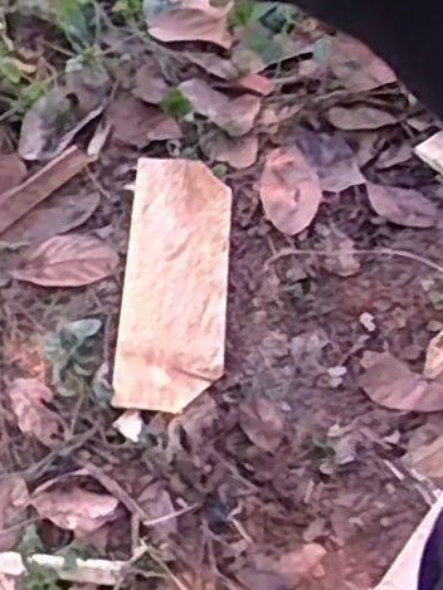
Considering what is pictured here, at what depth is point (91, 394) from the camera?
87.0cm

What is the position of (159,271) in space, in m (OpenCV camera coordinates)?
(-0.067, -0.026, 0.943)

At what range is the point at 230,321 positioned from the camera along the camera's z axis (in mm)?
934

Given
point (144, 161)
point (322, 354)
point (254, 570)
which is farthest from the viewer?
point (144, 161)

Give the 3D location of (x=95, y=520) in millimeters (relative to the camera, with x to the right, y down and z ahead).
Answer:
(-117, 208, 809)

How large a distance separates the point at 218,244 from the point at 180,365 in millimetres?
154

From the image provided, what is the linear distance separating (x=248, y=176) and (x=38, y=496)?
0.424m

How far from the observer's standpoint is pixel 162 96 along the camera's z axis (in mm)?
1057

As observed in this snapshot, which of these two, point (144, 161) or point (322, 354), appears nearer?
point (322, 354)

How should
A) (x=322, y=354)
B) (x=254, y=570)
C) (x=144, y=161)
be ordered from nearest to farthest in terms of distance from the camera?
1. (x=254, y=570)
2. (x=322, y=354)
3. (x=144, y=161)

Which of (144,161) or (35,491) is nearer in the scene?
(35,491)

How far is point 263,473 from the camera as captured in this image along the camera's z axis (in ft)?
2.770

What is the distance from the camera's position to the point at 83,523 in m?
0.806

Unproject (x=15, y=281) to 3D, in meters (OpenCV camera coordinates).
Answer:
(-0.222, -0.015, 0.939)

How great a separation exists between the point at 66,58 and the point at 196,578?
638 mm

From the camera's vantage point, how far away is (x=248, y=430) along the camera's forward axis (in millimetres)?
871

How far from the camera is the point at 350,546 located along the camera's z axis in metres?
0.813

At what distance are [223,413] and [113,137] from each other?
0.379m

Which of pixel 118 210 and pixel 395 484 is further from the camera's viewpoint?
pixel 118 210

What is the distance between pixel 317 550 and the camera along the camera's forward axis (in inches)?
31.82

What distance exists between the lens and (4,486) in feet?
2.738

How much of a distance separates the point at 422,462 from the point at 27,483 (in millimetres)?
375

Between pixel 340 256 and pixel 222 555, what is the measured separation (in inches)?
13.43
